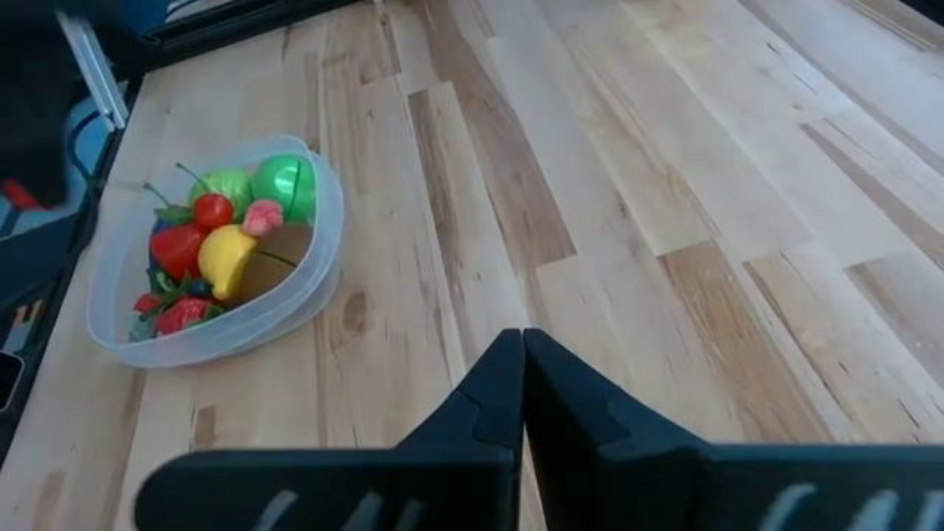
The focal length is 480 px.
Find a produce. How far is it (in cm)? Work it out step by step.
Position in the image: (227, 245)
Edges: (212, 284), (236, 225)
Size in pixels = sqrt((236 - 212)^2 + (284 - 225)^2) = 64 px
Real size ≈ 4.2 cm
Depth = focal length * real size / size in pixels = 480 * 4.2 / 64 = 31.5 cm
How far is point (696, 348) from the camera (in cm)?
26.5
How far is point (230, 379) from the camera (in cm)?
31.4
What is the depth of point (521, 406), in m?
0.072
